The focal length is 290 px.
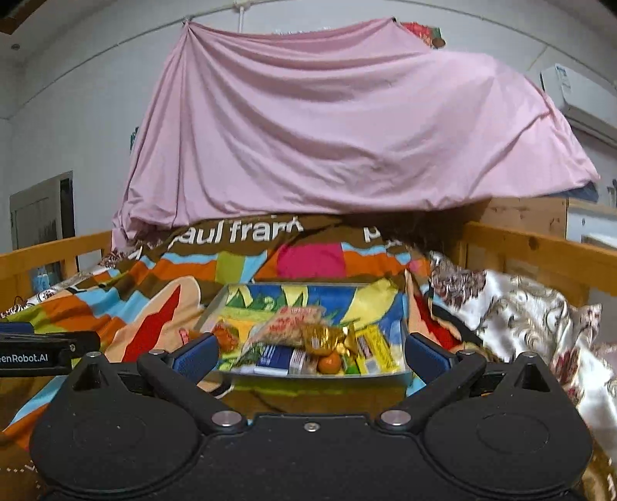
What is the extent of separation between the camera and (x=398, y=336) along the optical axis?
425 mm

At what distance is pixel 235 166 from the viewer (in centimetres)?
85.1

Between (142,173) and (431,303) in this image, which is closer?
(431,303)

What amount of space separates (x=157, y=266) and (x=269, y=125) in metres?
0.52

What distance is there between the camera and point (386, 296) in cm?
52.2

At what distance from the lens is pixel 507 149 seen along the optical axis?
0.54 m

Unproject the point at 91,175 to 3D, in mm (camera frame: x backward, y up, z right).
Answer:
(-1101, 466, -1123)

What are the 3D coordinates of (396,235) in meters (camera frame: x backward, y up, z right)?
(-0.829, 0.092, 0.252)

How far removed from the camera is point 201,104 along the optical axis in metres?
0.90

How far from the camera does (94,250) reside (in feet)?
2.33

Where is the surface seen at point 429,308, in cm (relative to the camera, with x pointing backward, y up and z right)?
(-46.0, -7.2, 20.1)

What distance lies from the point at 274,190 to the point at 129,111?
95.4cm

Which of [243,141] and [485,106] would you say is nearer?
[485,106]

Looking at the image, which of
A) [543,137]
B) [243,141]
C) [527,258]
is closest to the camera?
[527,258]

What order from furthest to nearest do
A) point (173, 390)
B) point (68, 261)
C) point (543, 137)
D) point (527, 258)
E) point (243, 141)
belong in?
point (243, 141)
point (68, 261)
point (543, 137)
point (527, 258)
point (173, 390)

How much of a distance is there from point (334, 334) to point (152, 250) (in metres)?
0.54

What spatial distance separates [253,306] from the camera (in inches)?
22.01

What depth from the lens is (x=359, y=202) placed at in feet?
2.33

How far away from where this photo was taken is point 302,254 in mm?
635

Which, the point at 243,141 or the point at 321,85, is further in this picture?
the point at 243,141

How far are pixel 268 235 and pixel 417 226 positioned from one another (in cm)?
50.7

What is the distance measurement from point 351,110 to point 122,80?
1215 mm

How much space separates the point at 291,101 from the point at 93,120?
1.14m
